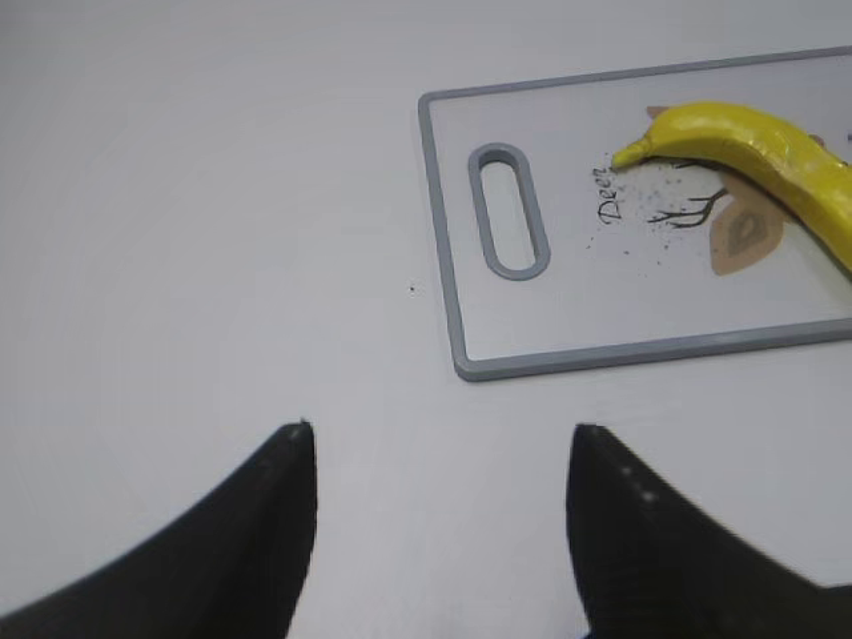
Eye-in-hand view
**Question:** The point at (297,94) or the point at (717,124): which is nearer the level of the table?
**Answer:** point at (297,94)

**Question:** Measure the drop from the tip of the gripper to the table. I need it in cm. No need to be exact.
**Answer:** 21

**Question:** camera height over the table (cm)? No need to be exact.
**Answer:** 33

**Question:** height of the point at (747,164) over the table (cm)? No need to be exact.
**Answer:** 2

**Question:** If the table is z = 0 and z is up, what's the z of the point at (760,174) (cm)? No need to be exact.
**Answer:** 2

